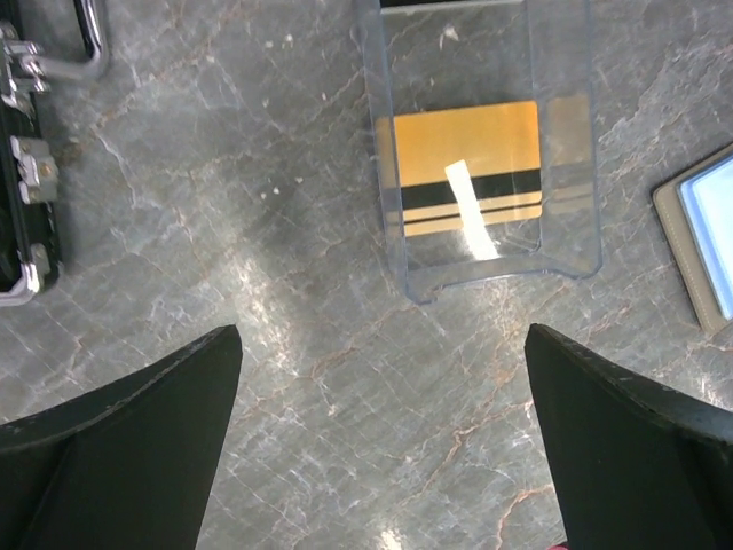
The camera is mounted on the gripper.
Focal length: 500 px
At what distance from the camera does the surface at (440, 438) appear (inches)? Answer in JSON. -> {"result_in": 12.1}
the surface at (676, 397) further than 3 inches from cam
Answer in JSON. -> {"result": true}
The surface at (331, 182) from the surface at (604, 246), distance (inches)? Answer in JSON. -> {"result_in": 6.6}
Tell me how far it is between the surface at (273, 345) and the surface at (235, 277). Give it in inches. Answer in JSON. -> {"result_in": 1.7}
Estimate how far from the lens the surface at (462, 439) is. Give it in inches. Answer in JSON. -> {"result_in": 12.2}
